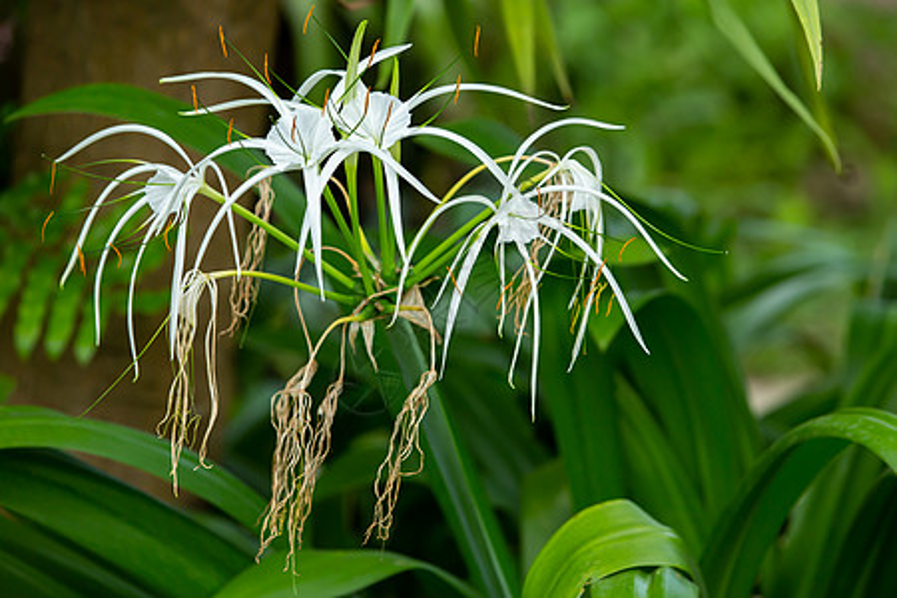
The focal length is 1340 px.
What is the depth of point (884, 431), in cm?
74.0
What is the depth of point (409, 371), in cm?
74.3
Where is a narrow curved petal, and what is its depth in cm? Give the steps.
Pixel: (477, 88)
Opposite edges: (405, 102), (567, 106)
Apparent span = √((567 − 405)² + (106 − 102)²) = 162 px
Physical span ≈ 8.1 cm
Distance from the camera = focal length × physical span / apparent span = 1340 × 8.1 / 162 = 67.0 cm
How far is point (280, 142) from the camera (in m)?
0.629
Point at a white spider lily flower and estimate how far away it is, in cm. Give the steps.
Pixel: (158, 222)
Opposite edges: (136, 375), (162, 132)
Apparent span = √((162 − 136)² + (375 − 132)²) = 244 px
Physical span ≈ 11.8 cm
Distance from the camera = focal length × physical span / apparent span = 1340 × 11.8 / 244 = 64.8 cm
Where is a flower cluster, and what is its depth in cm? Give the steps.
Pixel: (387, 274)
Opposite edges: (64, 274), (632, 214)
Apparent span = √((632 − 64)² + (274 − 214)²) = 571 px
Physical span ≈ 28.0 cm
Distance from the camera = focal length × physical span / apparent span = 1340 × 28.0 / 571 = 65.7 cm
